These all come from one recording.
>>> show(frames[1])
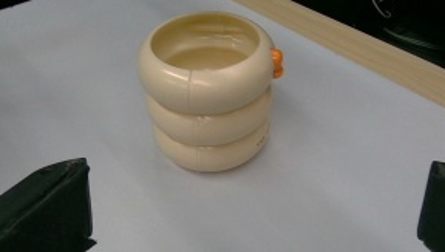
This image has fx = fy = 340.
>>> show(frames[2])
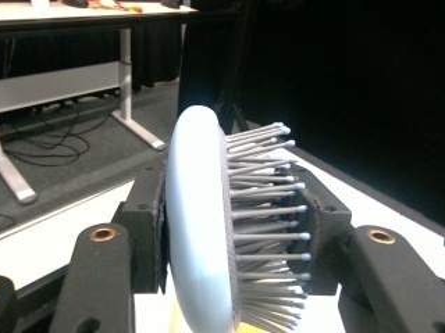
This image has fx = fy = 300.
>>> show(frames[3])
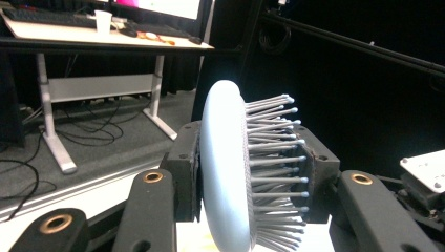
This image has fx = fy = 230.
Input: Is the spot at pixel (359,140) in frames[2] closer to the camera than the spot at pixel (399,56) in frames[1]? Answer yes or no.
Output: no
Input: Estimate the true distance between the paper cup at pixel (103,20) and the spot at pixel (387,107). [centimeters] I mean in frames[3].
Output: 139.9 centimeters
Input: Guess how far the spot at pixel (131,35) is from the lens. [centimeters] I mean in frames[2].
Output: 195.6 centimeters
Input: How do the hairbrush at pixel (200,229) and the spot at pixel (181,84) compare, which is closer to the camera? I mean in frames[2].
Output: the hairbrush at pixel (200,229)
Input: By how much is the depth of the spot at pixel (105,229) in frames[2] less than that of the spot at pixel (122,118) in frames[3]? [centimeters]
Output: 175.0 centimeters
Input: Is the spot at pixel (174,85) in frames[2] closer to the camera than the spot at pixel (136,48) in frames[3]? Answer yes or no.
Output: no
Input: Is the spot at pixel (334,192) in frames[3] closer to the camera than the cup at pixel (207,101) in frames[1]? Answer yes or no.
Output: yes
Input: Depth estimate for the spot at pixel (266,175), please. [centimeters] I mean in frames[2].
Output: 9.8 centimeters
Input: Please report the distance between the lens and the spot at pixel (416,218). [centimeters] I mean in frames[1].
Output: 24.4 centimeters
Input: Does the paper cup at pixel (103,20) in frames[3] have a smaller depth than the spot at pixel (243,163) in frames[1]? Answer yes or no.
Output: no
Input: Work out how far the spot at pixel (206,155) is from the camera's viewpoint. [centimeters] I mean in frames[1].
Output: 26.1 centimeters
